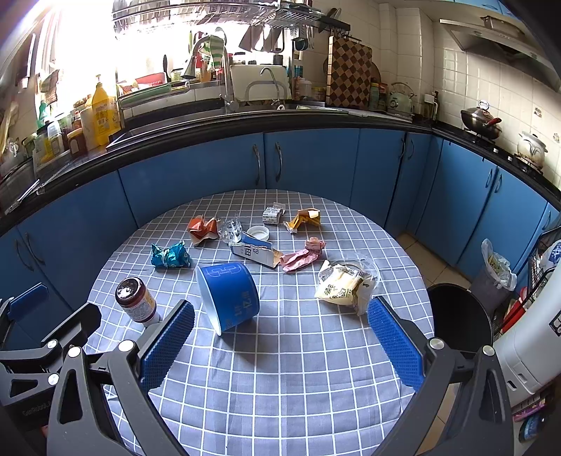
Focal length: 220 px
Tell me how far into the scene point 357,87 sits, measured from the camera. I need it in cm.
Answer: About 96.3 cm.
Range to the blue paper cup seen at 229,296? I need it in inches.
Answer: About 8.3 in.
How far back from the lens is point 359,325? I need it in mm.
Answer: About 252 mm.
